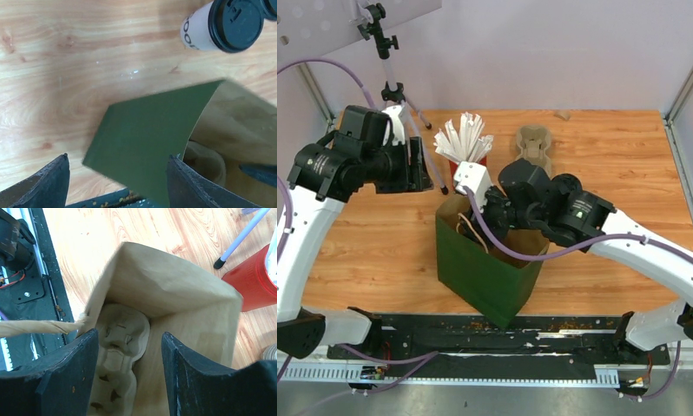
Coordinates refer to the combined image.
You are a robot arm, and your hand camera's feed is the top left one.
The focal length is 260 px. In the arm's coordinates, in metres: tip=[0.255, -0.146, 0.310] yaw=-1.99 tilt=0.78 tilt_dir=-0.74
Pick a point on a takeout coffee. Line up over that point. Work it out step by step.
Takeout coffee: pixel (227, 22)
Spot straight below the gripper: (63, 112)
Offset right in the picture: about 0.214 m
Offset up in the picture: about 0.135 m
Picture right, in the arm's axes = (cos(yaw), sin(yaw)) = (cos(-1.99), sin(-1.99)) = (-0.407, -0.913)
Picture up, in the arm's axes = (-sin(yaw), cos(yaw)) = (0.913, -0.407)
Move = offset right * picture right + offset up * picture up = 0.214 * (-0.407, -0.913) + 0.135 * (0.913, -0.407) = (0.036, -0.250) m
New position = tip + move = (0.255, -0.146) + (0.036, -0.250) = (0.291, -0.396) m
Length of the move = sqrt(0.036^2 + (-0.250)^2) = 0.253 m
Lined up already (within 0.02 m)? 0.253 >= 0.02, so no
